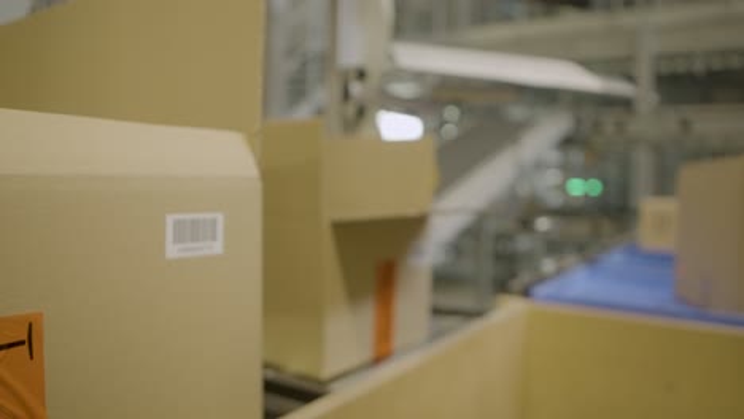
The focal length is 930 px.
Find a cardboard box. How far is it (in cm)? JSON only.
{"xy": [344, 248], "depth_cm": 173.3}
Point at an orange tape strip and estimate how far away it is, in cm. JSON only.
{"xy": [385, 310], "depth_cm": 187.2}
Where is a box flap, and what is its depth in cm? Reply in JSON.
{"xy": [379, 178], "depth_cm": 174.8}
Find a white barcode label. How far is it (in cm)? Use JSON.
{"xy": [194, 235], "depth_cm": 120.3}
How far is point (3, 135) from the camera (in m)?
1.088
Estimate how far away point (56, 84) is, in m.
1.307
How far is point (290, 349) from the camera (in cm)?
173.8
